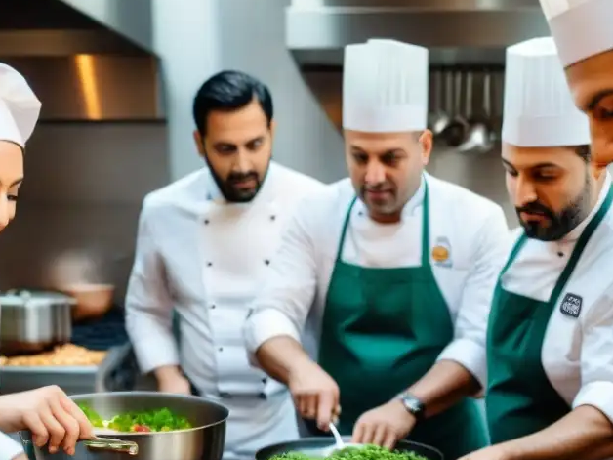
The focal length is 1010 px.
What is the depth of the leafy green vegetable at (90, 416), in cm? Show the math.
Edges: (81, 402), (101, 428)
Physical size ≈ 5.7 cm
Apparent size = √((101 − 81)² + (428 − 402)²) = 33 px
Distance = focal length × physical size / apparent size = 1010 × 5.7 / 33 = 174.5 cm
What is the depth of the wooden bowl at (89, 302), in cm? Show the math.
Edges: (63, 291), (114, 291)
Physical size ≈ 20.5 cm
Apparent size = 114 − 63 = 51 px
Distance = focal length × physical size / apparent size = 1010 × 20.5 / 51 = 406.0 cm
